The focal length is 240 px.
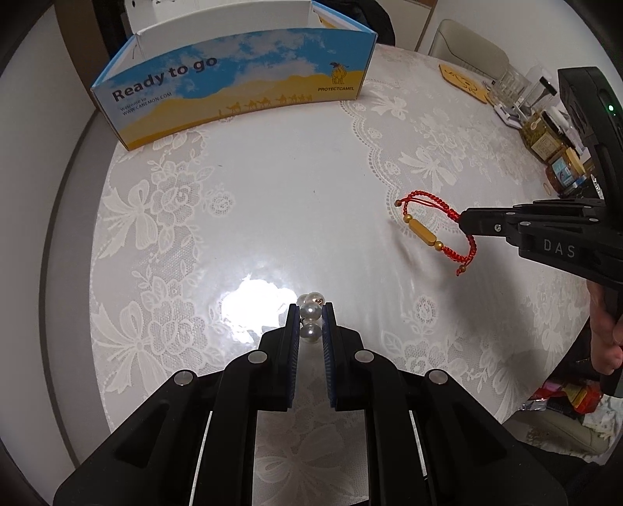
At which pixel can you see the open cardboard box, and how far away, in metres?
[234,90], 0.225 metres

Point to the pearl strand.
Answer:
(310, 317)

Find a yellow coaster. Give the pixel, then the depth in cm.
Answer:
[465, 84], 39.8 cm

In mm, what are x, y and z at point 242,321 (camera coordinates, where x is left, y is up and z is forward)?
(55, -54, 187)

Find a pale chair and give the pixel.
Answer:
(467,47)

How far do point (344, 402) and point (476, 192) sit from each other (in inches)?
12.88

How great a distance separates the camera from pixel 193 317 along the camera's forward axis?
0.602 feet

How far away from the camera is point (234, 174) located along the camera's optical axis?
233 mm

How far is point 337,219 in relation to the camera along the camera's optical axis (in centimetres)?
22.6

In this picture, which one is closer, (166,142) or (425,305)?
(425,305)

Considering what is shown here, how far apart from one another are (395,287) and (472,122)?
40.0 centimetres

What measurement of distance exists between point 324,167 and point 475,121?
375 mm

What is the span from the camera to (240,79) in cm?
21.5

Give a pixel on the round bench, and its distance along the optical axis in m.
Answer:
(273,187), 0.231 m

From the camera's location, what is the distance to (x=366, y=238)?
0.22 m

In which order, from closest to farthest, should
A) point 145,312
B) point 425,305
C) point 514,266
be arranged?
point 145,312, point 425,305, point 514,266

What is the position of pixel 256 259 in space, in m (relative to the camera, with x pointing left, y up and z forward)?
(0.046, -0.003, 0.206)

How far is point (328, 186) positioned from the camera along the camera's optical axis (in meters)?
0.24

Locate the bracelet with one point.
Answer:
(432, 230)

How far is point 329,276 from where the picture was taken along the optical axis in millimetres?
207

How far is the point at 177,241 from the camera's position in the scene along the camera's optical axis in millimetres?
203

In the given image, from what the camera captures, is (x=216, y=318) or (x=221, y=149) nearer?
(x=216, y=318)

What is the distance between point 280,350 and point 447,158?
334mm
